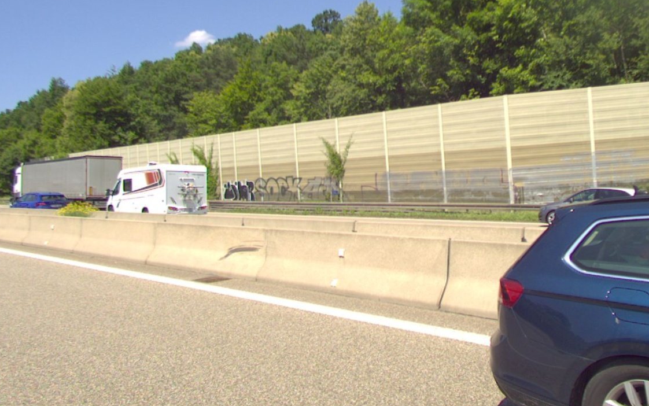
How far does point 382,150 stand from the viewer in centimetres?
3411

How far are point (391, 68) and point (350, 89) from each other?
9.96 ft

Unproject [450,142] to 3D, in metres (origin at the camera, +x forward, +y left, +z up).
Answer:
(30.70, -6.85, 3.18)

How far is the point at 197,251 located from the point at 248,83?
53506mm

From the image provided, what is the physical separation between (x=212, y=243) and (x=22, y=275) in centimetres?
339

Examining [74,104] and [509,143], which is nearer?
[509,143]

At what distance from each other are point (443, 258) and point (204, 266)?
16.2ft

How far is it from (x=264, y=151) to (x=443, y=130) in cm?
1555

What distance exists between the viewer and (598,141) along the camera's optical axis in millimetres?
26943

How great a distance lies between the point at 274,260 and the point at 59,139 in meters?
76.7

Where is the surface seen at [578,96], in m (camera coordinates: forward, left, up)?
(27.15, -12.49, 5.08)

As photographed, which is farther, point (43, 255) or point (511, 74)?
point (511, 74)

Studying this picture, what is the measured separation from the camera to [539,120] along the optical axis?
90.9ft

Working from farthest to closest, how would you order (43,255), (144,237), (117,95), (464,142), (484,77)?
1. (117,95)
2. (484,77)
3. (464,142)
4. (43,255)
5. (144,237)

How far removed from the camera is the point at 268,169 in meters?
41.8

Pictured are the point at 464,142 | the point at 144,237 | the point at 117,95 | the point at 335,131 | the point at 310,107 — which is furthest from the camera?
the point at 117,95

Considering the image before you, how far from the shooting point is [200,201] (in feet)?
85.6

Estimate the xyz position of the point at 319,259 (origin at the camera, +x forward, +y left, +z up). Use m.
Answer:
(8.41, 0.06, -0.79)

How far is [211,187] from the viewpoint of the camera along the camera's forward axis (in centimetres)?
2627

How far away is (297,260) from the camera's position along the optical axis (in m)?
8.74

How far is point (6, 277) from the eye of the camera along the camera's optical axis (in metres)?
10.8

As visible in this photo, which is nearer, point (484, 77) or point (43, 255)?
point (43, 255)

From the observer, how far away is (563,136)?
27411mm
